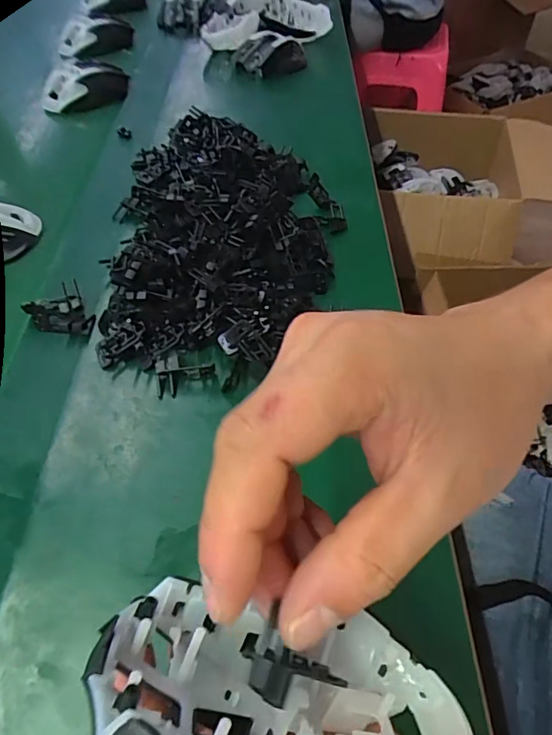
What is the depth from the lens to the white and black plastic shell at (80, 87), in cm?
60.5
